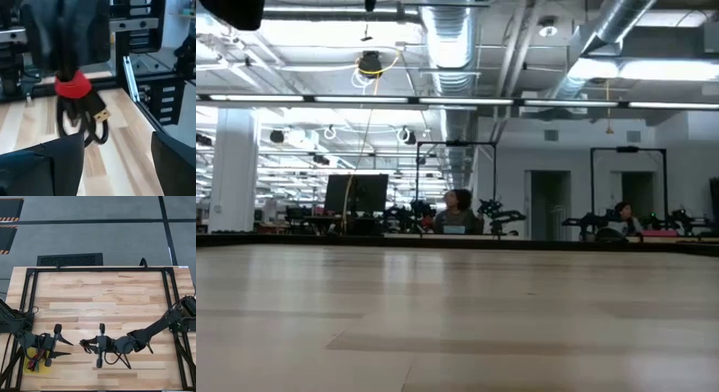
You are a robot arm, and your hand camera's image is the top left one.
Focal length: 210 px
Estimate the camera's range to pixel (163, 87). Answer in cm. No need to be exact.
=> 75 cm
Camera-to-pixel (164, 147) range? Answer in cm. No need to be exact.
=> 9 cm
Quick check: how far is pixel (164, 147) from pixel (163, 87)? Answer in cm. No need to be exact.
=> 70 cm
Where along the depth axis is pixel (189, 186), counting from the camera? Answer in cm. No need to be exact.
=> 7 cm
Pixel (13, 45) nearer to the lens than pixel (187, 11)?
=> yep
